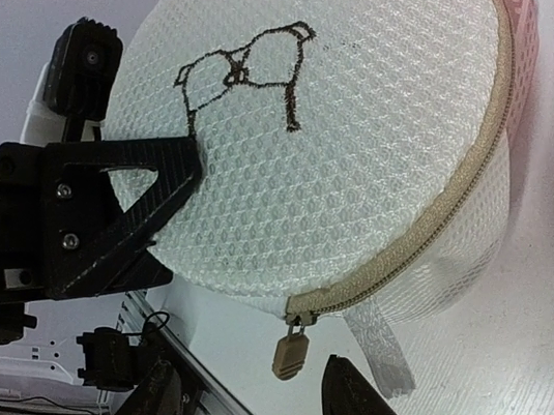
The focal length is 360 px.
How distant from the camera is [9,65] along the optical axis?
419mm

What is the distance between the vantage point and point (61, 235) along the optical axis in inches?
4.78

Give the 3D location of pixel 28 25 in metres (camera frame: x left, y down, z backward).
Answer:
(0.397, -0.295, -0.422)

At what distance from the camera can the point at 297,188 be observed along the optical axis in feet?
0.311

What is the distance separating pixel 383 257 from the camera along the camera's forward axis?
0.082m

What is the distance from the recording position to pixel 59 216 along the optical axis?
4.84 inches

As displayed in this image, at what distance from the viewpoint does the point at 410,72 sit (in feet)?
0.279

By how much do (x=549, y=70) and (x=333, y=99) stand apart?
0.955ft

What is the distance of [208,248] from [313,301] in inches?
1.41

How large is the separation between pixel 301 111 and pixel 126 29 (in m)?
0.589

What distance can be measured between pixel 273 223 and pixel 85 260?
0.238ft

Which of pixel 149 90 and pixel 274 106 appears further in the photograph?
pixel 149 90

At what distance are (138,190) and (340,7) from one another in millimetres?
94

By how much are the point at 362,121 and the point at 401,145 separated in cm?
1.2

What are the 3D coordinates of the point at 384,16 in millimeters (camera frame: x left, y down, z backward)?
(-32, -56, -91)

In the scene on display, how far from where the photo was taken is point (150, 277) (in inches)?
5.96

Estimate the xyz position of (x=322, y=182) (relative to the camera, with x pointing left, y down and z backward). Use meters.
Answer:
(-0.012, -0.006, -0.092)

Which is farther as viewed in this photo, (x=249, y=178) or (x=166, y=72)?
(x=166, y=72)

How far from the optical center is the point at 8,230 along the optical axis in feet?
0.385

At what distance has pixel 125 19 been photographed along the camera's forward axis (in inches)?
20.81

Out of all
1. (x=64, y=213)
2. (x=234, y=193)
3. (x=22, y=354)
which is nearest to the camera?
(x=234, y=193)

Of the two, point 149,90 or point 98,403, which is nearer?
point 149,90

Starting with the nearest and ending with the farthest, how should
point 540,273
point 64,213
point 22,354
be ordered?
1. point 64,213
2. point 540,273
3. point 22,354
